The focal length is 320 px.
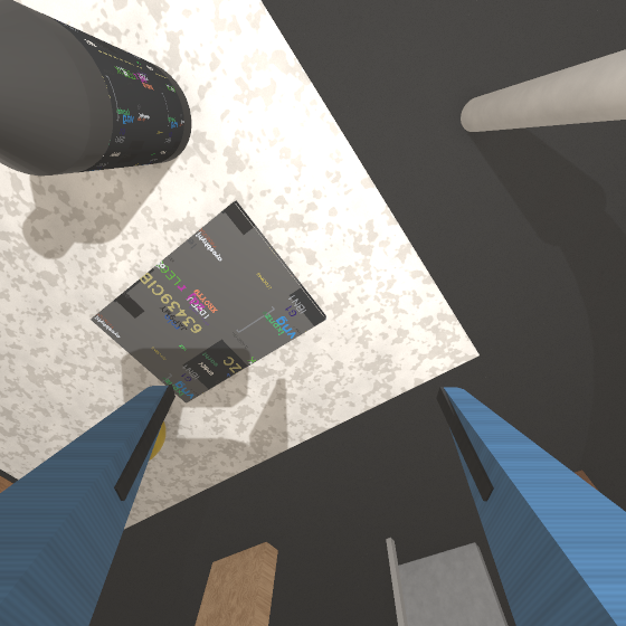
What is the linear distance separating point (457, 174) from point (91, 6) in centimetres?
104.9

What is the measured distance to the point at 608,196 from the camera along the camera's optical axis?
3.424 feet

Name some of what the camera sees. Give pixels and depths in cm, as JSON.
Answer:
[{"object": "book", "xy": [211, 306], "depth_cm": 31.7}, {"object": "bottle", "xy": [81, 101], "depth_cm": 14.2}]

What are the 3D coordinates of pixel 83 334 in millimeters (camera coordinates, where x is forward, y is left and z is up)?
(352, 251, -24)

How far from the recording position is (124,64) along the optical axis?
177 millimetres

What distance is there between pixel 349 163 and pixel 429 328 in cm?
17.6

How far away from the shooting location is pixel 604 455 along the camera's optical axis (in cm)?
158.7

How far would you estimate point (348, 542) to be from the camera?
6.739 ft

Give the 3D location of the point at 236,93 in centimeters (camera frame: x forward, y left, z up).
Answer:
(24.2, 5.8, 16.5)

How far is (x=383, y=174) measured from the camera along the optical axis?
3.432ft

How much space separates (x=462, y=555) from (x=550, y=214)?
2.027 m

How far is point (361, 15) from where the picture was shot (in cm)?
86.6

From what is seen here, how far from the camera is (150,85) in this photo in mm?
196

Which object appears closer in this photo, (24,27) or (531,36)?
(24,27)

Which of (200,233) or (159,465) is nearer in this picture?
(200,233)

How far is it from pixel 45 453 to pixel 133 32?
1.689 feet

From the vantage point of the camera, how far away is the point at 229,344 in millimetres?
338

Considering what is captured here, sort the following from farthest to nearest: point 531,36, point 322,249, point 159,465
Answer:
point 531,36 > point 159,465 > point 322,249
